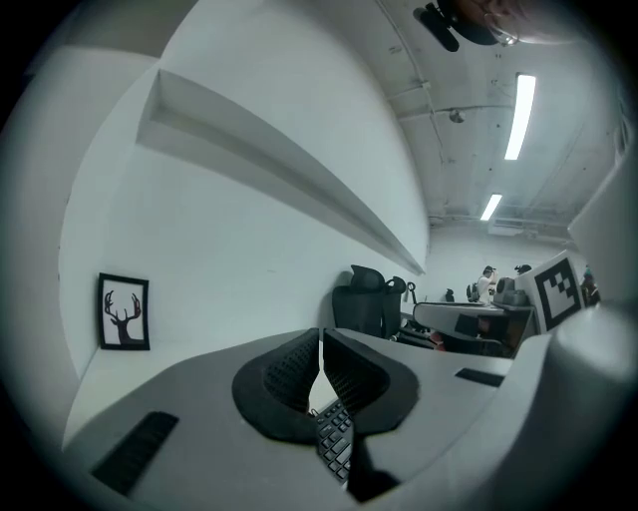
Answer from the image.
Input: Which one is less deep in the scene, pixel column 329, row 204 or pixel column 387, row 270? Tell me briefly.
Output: Going with pixel column 329, row 204.
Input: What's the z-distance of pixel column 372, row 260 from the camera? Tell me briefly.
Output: Around 1.30 meters.
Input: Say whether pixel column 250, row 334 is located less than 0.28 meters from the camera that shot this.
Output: No
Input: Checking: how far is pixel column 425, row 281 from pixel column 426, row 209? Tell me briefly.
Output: roughly 1.86 meters
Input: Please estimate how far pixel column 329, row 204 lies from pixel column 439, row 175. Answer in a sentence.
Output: It's about 2.63 meters.
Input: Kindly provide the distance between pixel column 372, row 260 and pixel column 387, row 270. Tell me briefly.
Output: Around 0.44 meters.
